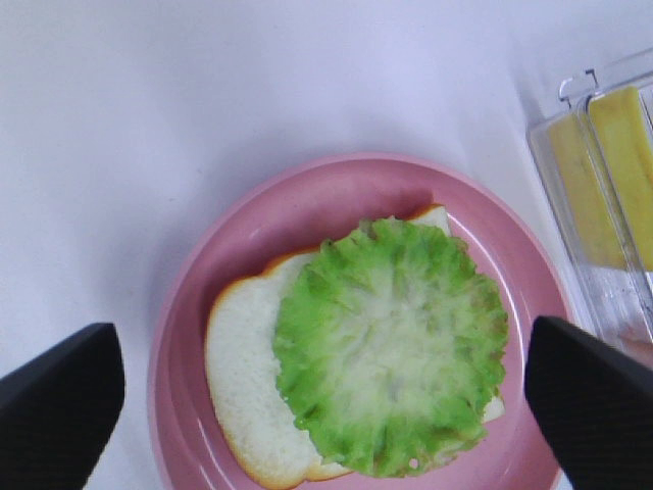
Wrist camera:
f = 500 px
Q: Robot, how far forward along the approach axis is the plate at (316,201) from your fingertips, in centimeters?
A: Approx. 13.2 centimeters.
